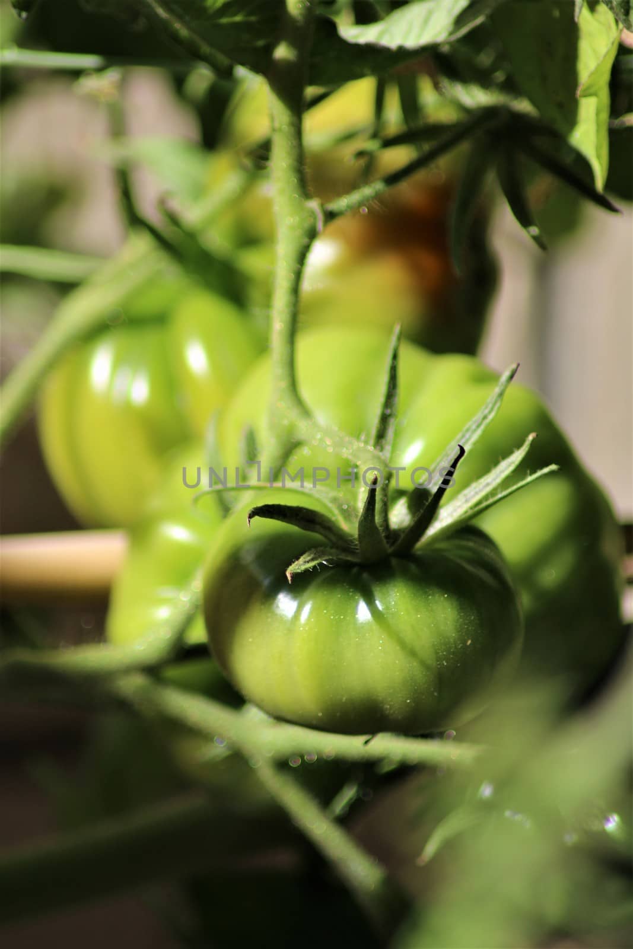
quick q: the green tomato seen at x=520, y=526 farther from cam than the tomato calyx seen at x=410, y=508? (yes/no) yes
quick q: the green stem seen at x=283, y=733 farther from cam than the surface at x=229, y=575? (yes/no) yes
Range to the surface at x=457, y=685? The surface at x=457, y=685 sits about 21.3 centimeters away.
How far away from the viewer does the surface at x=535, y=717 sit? I'd estimate 28.3 centimeters.
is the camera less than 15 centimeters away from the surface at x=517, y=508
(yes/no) no
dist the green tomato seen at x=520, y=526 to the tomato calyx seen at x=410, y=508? The distance is about 5.7 centimeters.
